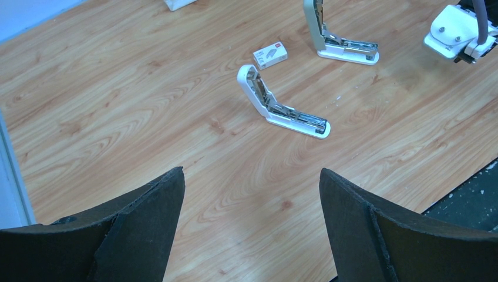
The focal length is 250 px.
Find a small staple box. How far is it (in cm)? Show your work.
Location: (270, 55)
Edge pixels: (256, 61), (285, 49)
Size in the image = √((285 - 256)² + (61 - 49)²) = 31 px
Actual size ≈ 5.6 cm
Depth = focal length × actual size / size in the image = 250 × 5.6 / 31 = 45.2 cm
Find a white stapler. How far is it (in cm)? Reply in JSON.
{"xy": [281, 114], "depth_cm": 39.4}
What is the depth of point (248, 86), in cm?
33.1
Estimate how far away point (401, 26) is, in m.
0.463
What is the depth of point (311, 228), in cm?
36.5
